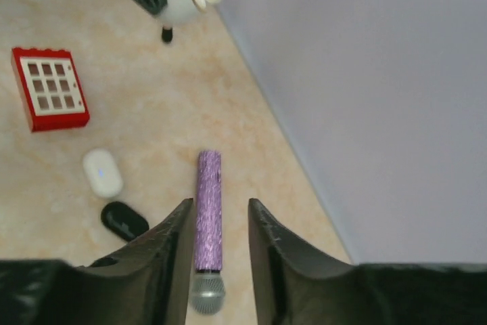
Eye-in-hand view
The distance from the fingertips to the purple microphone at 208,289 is 11 in.
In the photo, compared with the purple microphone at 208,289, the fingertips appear higher.
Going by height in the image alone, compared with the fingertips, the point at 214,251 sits lower.
